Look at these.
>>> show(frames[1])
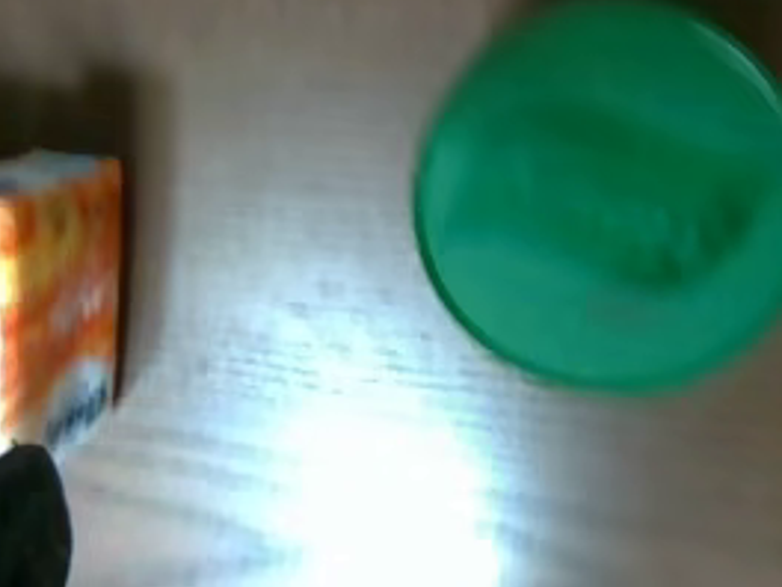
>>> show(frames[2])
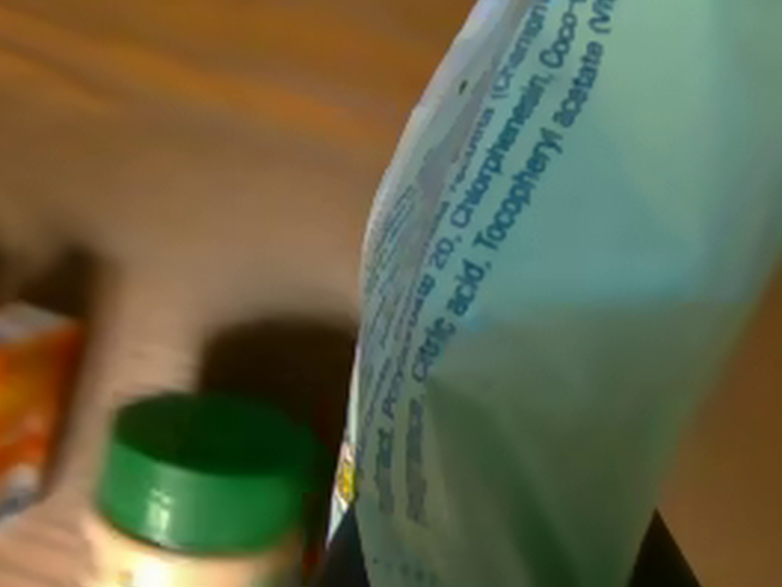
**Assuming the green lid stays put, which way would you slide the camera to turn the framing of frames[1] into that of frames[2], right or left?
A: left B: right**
B

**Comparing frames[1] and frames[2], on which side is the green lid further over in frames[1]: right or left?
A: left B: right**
B

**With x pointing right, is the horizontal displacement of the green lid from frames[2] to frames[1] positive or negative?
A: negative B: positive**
B

